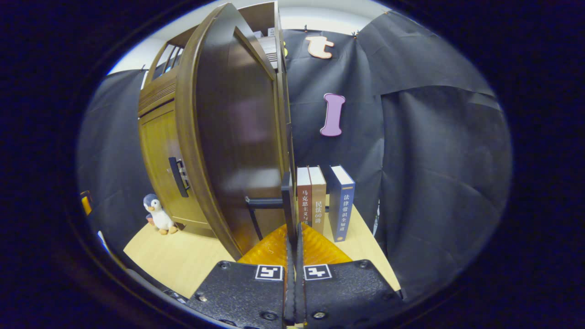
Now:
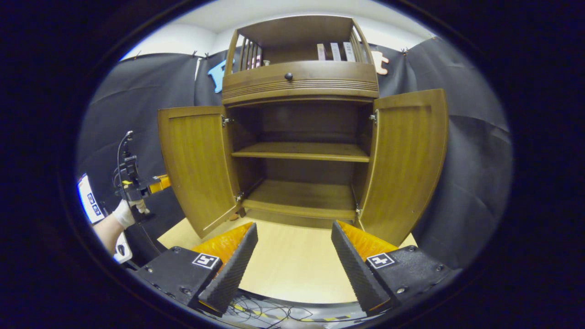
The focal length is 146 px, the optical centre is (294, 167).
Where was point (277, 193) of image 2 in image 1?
hidden
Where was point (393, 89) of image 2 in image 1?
[339, 72]
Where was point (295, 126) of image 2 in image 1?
hidden
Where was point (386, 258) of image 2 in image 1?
on the gripper
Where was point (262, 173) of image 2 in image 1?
hidden
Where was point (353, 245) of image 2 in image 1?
on the gripper
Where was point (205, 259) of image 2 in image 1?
on the gripper
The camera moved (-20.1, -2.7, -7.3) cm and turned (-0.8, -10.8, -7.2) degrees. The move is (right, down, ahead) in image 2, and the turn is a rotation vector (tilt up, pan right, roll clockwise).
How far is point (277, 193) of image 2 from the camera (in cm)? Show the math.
In image 1: hidden, so can't triangulate
Estimated depth ~ 65.2 cm
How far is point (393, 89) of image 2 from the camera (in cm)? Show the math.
In image 1: (339, 72)
Lens distortion: too large to triangulate
Estimated depth ~ 68.7 cm
